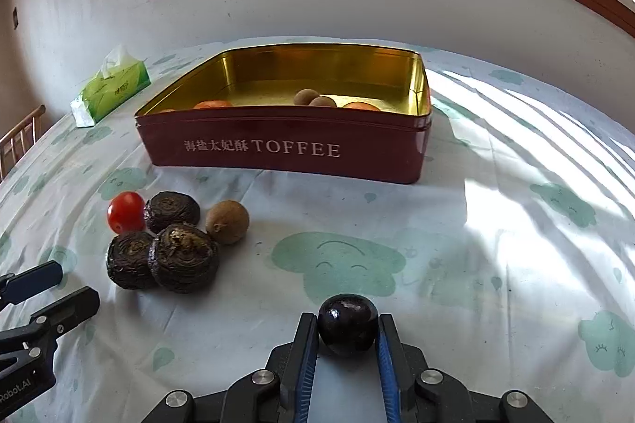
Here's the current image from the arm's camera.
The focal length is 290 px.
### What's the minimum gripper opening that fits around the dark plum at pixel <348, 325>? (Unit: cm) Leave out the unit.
2.4

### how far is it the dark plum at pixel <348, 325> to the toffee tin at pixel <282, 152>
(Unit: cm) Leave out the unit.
12.9

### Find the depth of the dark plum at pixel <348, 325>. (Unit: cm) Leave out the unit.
10.7

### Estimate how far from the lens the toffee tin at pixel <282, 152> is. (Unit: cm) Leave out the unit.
18.3

